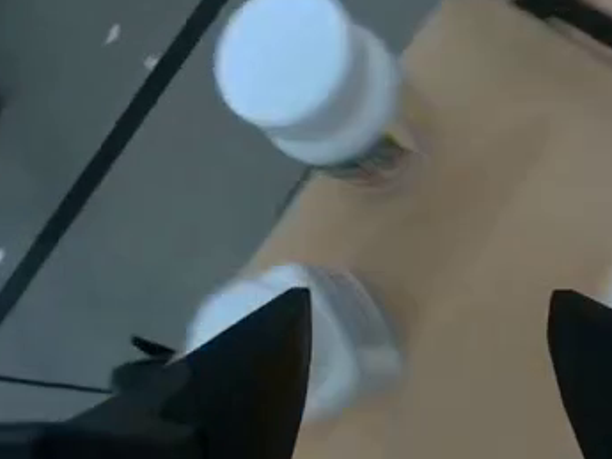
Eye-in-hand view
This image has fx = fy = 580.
the spot at pixel column 155, row 309 or the spot at pixel column 584, row 275 nearer to camera Answer: The spot at pixel column 584, row 275 is closest.
Could you check which is nearer to the camera, the spot at pixel column 345, row 130 or the spot at pixel column 577, row 270? Answer: The spot at pixel column 345, row 130 is in front.
What's the z-distance of the spot at pixel column 423, row 387 from the camera? Answer: Looks like 229 mm.
From the viewpoint of this shot, is the spot at pixel column 238, row 6 under 700 mm away? Answer: no
Can you tell how far the spot at pixel column 102, row 186 is from the camera? Answer: Roughly 1628 mm from the viewpoint.
